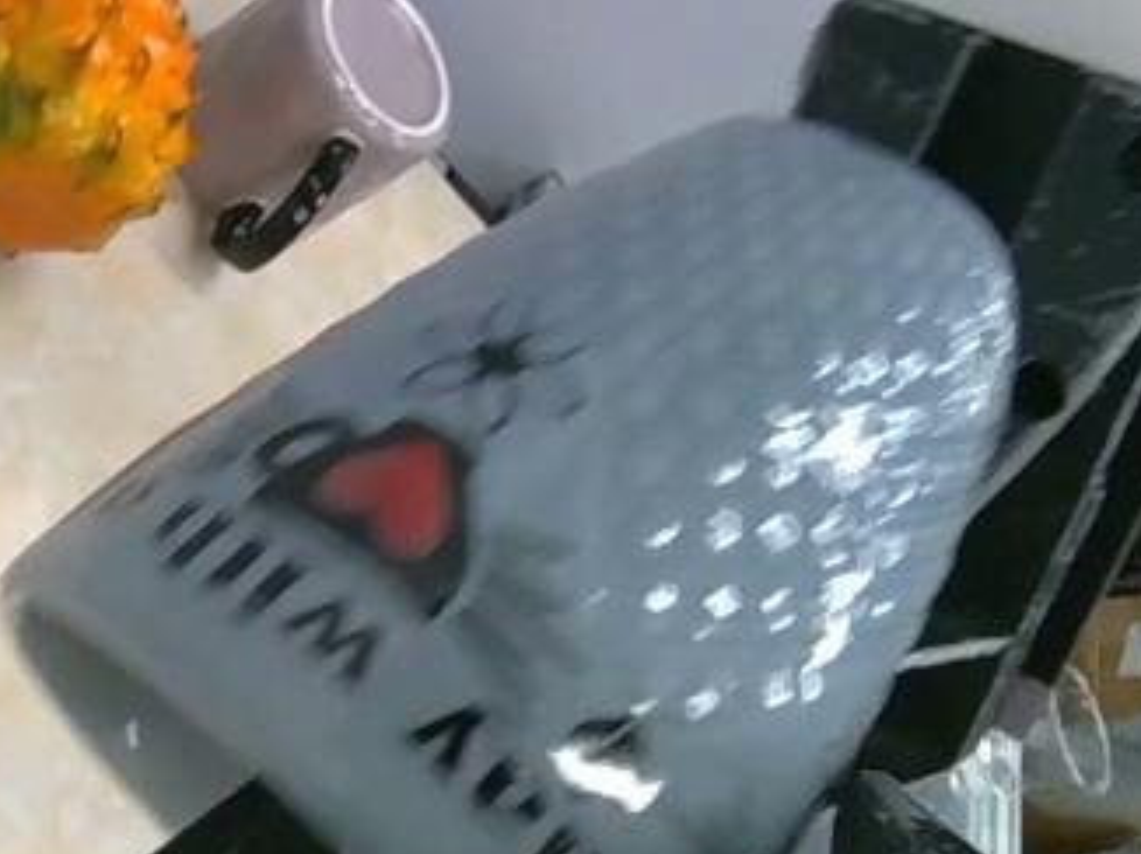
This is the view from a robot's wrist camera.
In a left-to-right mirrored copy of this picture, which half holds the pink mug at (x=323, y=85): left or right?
right

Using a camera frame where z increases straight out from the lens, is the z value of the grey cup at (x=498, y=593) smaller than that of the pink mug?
yes

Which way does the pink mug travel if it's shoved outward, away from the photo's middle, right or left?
left

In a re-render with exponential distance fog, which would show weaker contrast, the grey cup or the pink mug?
the pink mug

